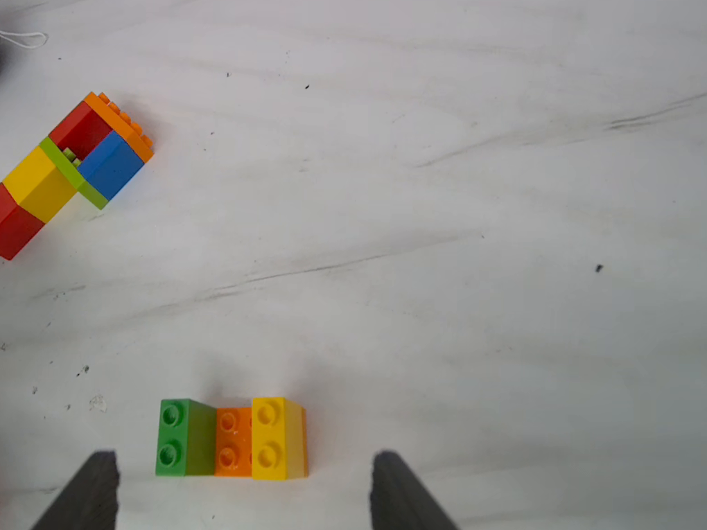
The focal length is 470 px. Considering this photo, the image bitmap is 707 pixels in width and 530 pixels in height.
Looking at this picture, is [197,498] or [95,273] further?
[95,273]

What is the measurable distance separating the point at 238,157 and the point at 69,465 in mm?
216

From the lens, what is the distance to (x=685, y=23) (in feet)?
1.067

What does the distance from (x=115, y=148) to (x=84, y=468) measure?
27.0cm

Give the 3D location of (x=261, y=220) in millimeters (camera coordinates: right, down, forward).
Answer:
(-63, -28, 303)

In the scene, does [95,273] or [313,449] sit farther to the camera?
[95,273]

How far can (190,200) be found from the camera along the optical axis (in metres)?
0.314

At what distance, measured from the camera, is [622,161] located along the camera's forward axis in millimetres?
297

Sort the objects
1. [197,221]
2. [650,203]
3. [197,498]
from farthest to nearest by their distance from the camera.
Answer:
[197,221] > [650,203] > [197,498]

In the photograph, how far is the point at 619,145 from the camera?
0.300 meters

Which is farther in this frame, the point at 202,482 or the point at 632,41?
the point at 632,41

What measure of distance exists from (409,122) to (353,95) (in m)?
0.045

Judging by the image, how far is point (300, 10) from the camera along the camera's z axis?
36.7 centimetres

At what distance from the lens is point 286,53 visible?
353 mm

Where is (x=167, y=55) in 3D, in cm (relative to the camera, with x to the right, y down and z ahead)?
(-16.1, -17.0, 36.7)

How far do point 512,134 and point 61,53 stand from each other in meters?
0.396

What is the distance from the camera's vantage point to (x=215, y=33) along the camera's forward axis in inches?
14.50

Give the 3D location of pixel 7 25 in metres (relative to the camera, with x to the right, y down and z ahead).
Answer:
(-0.367, -0.239, 0.409)

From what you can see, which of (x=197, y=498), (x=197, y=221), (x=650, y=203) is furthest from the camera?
(x=197, y=221)

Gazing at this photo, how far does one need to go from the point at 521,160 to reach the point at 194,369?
22.7 cm

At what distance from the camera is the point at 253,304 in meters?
0.284

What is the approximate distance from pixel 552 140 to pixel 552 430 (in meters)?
0.152

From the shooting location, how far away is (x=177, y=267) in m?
0.296
